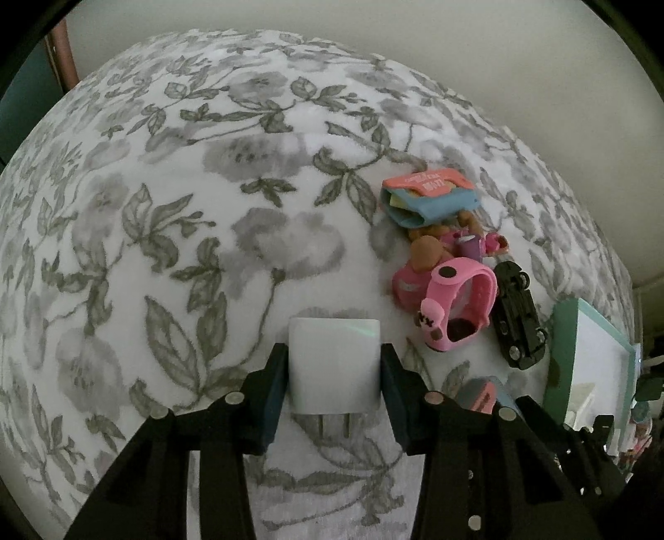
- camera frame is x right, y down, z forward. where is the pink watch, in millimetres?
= (59, -5, 106)
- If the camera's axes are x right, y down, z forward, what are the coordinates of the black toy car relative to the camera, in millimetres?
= (127, 35, 132)
